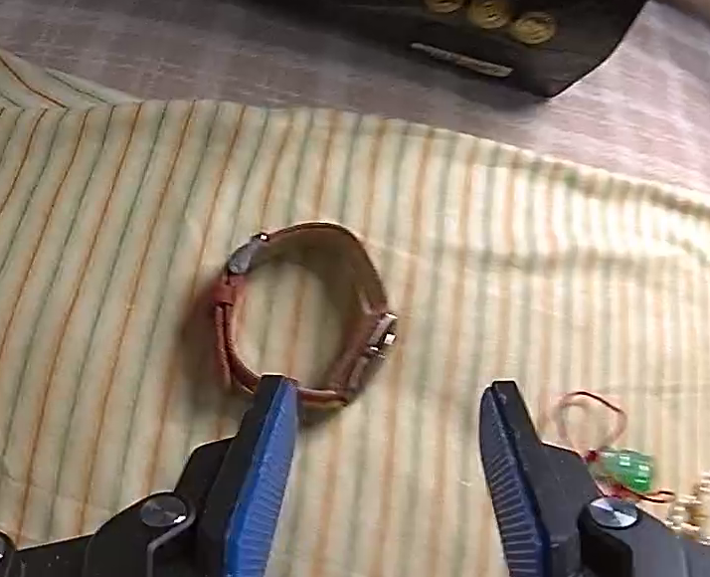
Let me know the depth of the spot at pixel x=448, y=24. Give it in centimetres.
23.4 centimetres
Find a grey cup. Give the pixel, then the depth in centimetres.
not found
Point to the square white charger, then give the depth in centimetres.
not in view
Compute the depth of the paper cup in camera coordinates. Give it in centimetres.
not in frame
